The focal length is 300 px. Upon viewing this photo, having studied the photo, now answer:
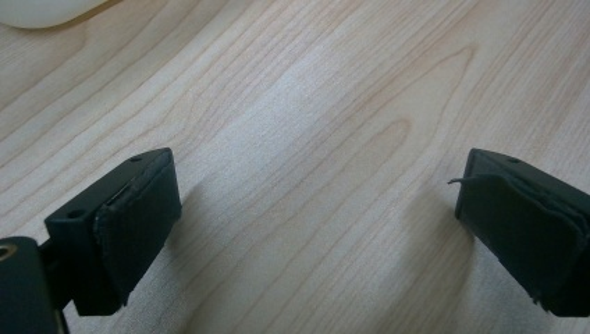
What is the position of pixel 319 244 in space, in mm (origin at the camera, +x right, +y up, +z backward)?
(7, -24, -94)

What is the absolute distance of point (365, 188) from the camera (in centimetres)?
10.1

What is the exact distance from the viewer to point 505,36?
0.127 m

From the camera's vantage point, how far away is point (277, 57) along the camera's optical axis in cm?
12.2

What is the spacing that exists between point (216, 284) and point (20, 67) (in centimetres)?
11.9

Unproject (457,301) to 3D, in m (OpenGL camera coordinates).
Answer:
(0.047, -0.039, -0.087)

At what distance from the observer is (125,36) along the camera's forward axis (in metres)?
0.127

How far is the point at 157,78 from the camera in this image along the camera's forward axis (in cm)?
11.9

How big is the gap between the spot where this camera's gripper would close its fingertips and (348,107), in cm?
2.6

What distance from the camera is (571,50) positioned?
0.407 feet

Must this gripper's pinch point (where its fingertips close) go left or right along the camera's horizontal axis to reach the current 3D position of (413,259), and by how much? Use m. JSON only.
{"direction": "right", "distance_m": 0.026}

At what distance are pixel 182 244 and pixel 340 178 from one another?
0.179 feet

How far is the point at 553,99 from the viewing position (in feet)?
0.376

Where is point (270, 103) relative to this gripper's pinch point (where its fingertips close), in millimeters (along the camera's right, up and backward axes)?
(-19, 26, -2)

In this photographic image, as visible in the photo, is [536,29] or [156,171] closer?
[156,171]

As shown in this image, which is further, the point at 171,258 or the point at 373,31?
the point at 373,31

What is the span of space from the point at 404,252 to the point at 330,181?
3.2cm

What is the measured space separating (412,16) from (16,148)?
0.164 metres

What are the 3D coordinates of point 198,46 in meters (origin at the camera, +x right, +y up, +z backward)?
(-0.040, 0.050, -0.125)

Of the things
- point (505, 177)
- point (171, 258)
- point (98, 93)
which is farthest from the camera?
point (98, 93)

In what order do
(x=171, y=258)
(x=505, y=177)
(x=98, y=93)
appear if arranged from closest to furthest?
(x=505, y=177) → (x=171, y=258) → (x=98, y=93)

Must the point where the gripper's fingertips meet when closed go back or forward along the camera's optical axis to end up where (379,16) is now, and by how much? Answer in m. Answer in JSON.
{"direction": "forward", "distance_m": 0.020}

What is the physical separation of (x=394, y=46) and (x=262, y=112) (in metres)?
0.062

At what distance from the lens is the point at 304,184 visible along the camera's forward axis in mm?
101

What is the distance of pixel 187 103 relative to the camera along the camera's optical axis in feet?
0.374

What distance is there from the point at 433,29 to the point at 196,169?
0.371 feet
